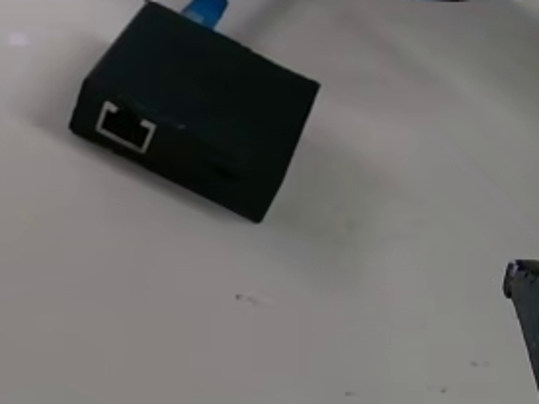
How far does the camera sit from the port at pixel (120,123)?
19.2 centimetres
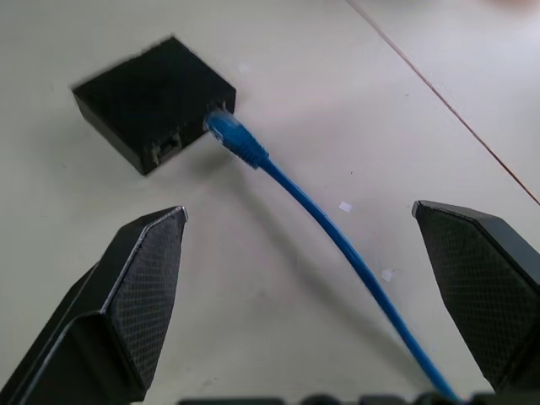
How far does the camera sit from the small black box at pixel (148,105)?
16.0 centimetres
